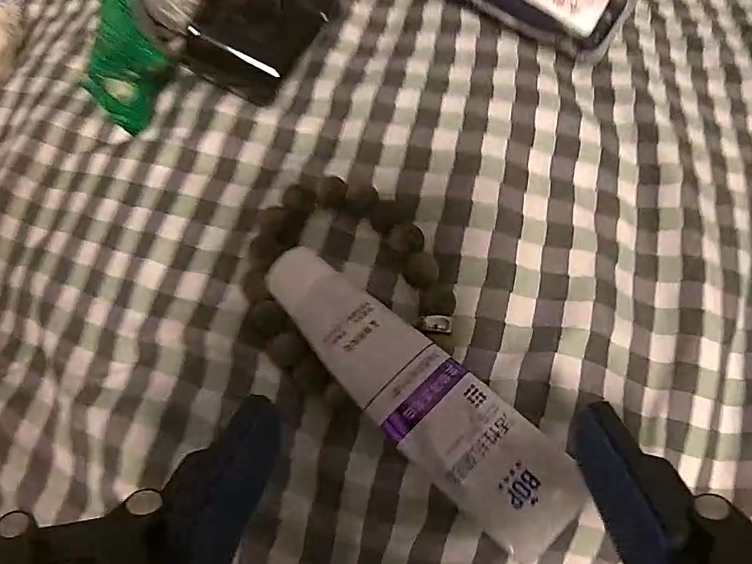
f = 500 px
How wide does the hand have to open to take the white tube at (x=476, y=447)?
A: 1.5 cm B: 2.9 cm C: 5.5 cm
B
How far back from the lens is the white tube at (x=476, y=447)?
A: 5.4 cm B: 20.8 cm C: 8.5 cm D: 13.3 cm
D
